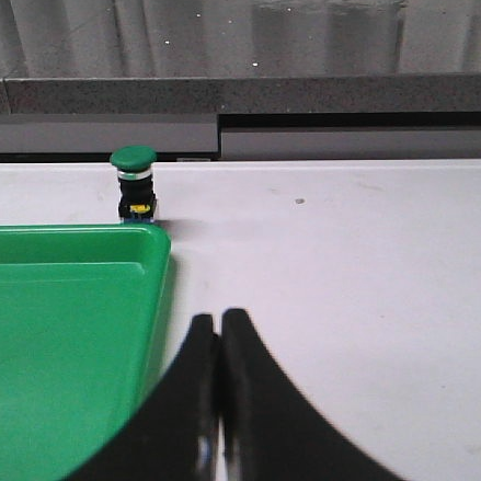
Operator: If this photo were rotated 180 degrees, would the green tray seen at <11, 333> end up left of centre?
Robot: no
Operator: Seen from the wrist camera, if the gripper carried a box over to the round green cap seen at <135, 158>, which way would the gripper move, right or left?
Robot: left
